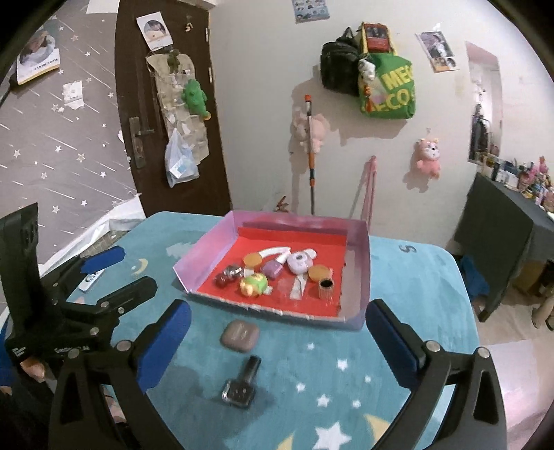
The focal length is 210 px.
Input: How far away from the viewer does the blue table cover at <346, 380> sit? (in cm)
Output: Maybe 21.9 centimeters.
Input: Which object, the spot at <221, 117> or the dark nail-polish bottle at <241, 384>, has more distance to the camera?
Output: My answer is the spot at <221, 117>.
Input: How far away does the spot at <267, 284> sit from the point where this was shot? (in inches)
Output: Depth: 15.0 inches.
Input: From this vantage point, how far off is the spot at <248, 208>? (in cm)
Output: Estimated at 169.3 centimeters.
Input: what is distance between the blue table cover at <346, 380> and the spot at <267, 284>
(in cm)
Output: Roughly 21.9 centimeters in a straight line.
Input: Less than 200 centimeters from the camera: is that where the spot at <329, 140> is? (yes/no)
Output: yes
